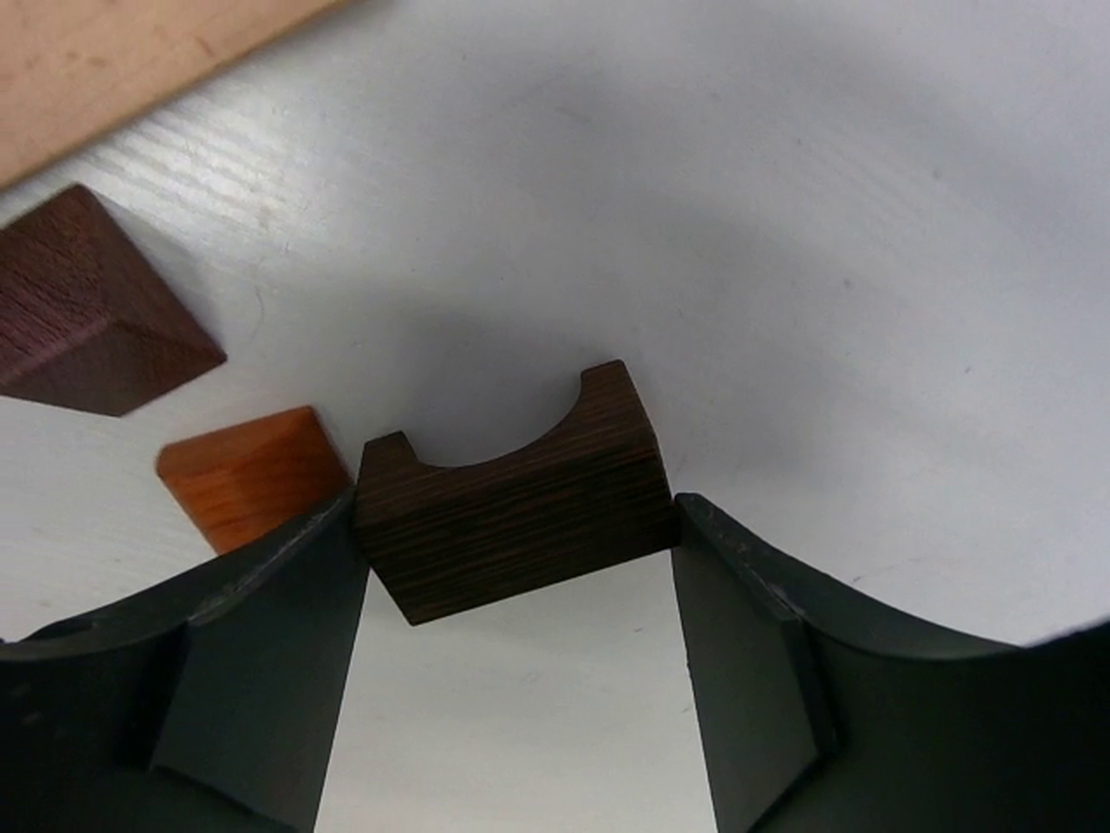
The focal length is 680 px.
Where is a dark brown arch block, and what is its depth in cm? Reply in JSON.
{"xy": [512, 504], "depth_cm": 13.2}
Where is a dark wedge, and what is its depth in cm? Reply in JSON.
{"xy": [87, 321], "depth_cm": 11.4}
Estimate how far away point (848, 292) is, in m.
0.143
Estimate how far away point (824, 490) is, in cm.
17.1
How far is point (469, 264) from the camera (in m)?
0.133
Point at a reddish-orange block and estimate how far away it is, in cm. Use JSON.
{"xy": [252, 472], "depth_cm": 13.9}
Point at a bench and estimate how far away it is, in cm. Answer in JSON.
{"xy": [868, 261], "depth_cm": 13.9}
